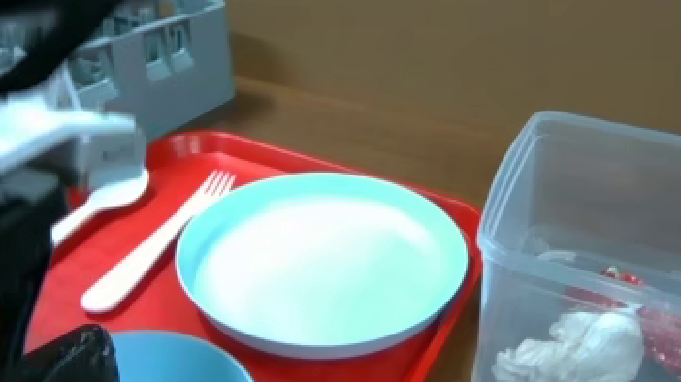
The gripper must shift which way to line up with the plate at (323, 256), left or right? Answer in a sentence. From the hand's current position, the plate at (323, 256) is to the left.
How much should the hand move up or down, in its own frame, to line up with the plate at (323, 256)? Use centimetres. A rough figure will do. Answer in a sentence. The up/down offset of the plate at (323, 256) from the tool axis, in gripper coordinates, is 18 centimetres down.
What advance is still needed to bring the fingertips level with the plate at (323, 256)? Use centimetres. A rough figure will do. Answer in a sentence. Measured along the approach axis, the fingertips are short of the plate at (323, 256) by 27 centimetres.
